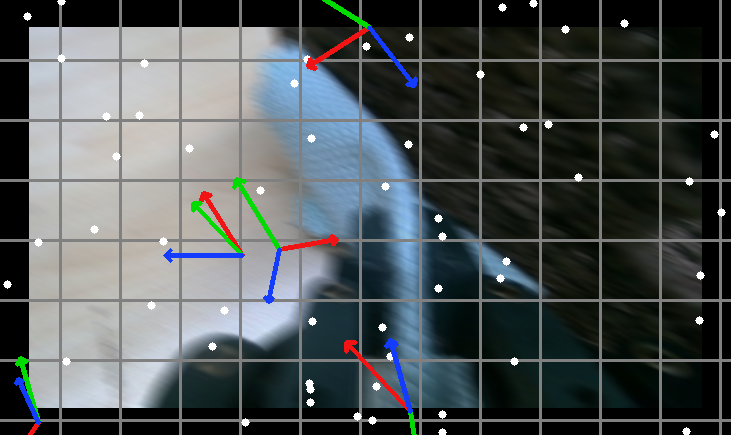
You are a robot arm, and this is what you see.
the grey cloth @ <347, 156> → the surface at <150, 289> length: 9.2 centimeters
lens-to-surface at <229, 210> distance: 14.7 centimeters
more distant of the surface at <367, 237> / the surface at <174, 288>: the surface at <174, 288>
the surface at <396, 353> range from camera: 7.9 centimeters
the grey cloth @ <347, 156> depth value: 10.6 centimeters
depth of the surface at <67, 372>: 11.6 centimeters
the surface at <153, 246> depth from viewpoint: 13.8 centimeters
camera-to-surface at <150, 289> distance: 13.0 centimeters
